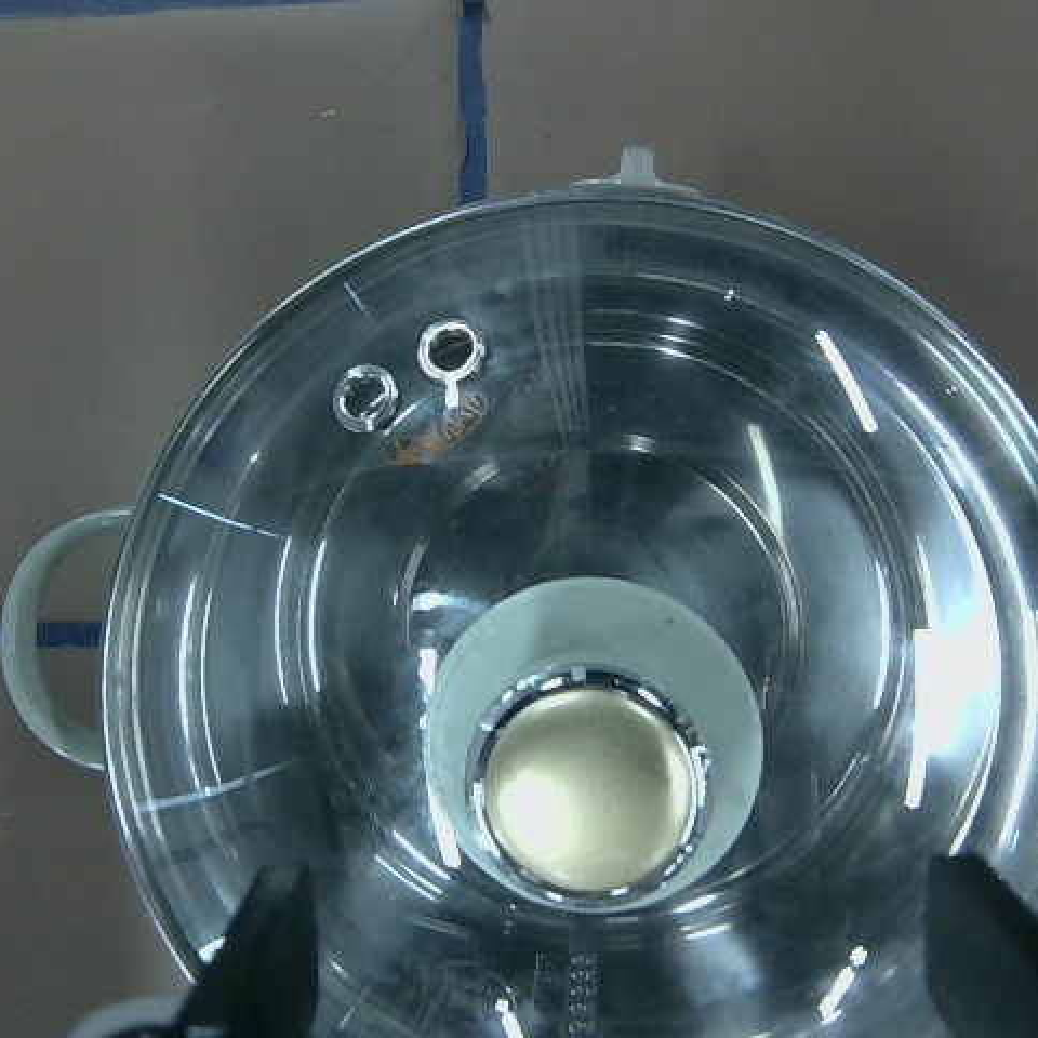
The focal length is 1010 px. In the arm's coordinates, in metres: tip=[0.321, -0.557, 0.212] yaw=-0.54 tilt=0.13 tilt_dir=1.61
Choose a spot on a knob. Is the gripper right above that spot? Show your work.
Knob: at (595, 796)
Going straight down, the gripper lands at: (612, 843)
Gap right in the image ≈ -0.003 m
Gap up in the image ≈ 0.009 m
Image right, in the arm's axes = (cos(yaw), sin(yaw)) = (cos(-0.54), sin(-0.54)) = (0.858, -0.514)
Image up, in the arm's axes = (-sin(yaw), cos(yaw)) = (0.514, 0.858)
Move = gap right × image right + gap up × image up = -0.003 × (0.858, -0.514) + 0.009 × (0.514, 0.858) = (0.002, 0.009) m
New position = tip + move = (0.321, -0.557) + (0.002, 0.009) = (0.323, -0.548) m
Distance to move = √(0.002² + 0.009²) = 0.009 m
Lined up (within 0.02 m)? 0.009 < 0.02, so yes
